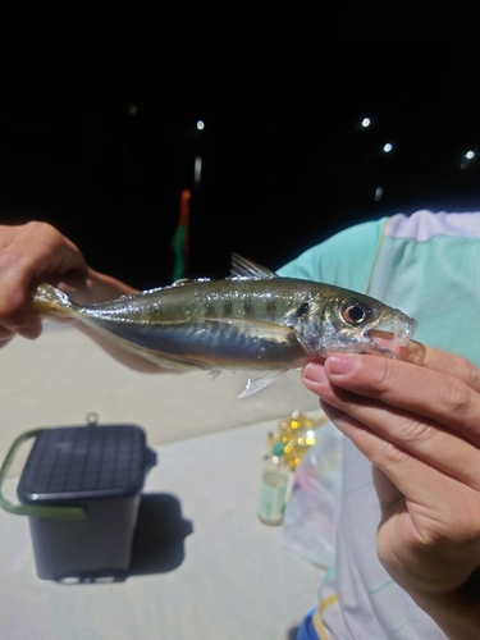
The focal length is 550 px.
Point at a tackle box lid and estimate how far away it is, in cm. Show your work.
Pixel: (85, 464)
Endpoints: (21, 476), (152, 451)
Size in pixels = sqrt((152 - 21)^2 + (476 - 451)^2) = 133 px
Actual size ≈ 23.0 cm
Depth = focal length * actual size / size in pixels = 550 * 23.0 / 133 = 95.1 cm
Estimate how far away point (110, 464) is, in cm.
94.2
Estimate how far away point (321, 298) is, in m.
0.663
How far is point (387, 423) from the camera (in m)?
0.602
